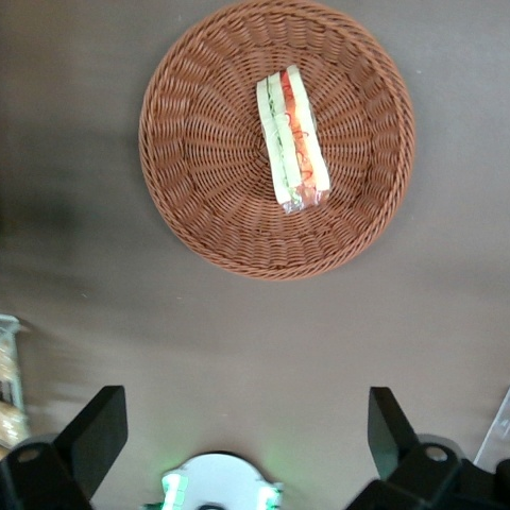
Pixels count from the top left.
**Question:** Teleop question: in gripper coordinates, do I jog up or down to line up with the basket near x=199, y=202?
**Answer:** up

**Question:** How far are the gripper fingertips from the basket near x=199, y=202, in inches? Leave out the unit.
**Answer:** 14.8

